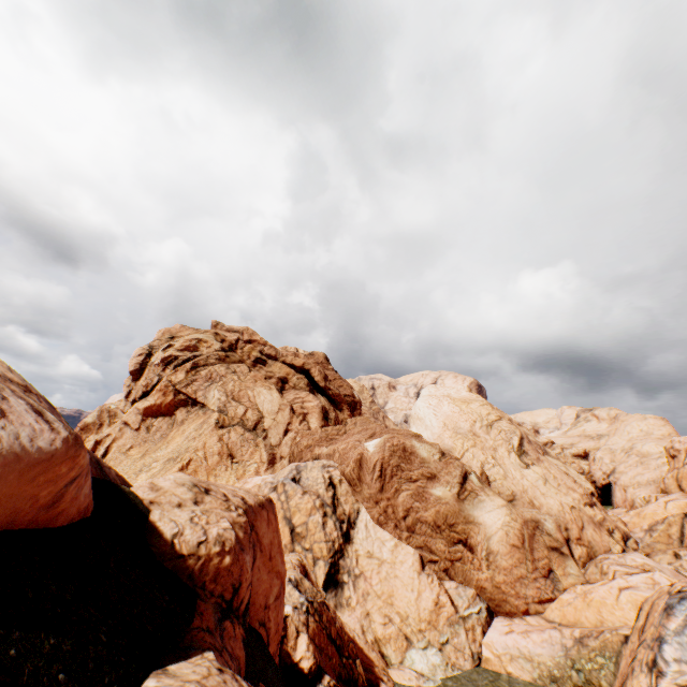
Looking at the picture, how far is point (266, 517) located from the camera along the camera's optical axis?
9.96 m

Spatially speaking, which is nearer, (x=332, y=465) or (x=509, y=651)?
(x=509, y=651)

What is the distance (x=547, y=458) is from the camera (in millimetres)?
36094

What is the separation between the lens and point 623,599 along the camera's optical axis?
67.9 ft

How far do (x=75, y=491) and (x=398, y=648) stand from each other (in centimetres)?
2362

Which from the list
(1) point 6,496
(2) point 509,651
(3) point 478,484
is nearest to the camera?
(1) point 6,496

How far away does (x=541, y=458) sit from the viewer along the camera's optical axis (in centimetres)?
3444

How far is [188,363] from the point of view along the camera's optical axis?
39.9m

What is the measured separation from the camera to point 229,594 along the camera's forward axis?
6.41 m

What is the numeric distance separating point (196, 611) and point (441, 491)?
993 inches

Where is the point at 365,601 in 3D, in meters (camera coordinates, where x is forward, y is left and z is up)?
(22.53, -1.44, -16.93)

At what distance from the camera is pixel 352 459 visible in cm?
2969

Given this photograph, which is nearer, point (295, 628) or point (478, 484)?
point (295, 628)

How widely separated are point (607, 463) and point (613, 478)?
10.1ft

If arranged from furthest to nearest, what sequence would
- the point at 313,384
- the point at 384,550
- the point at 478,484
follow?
1. the point at 313,384
2. the point at 478,484
3. the point at 384,550

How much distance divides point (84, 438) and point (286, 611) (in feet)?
161

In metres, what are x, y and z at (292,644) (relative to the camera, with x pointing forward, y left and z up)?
(13.90, 2.06, -12.18)

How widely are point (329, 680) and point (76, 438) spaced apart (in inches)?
604

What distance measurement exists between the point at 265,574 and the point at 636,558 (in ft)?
99.7

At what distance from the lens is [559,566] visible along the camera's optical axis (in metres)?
25.2

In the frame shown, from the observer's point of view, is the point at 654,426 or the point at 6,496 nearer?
the point at 6,496

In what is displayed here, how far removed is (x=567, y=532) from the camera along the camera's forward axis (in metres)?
28.0

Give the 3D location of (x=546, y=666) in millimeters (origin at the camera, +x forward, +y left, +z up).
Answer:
(19047, -11279, -17886)
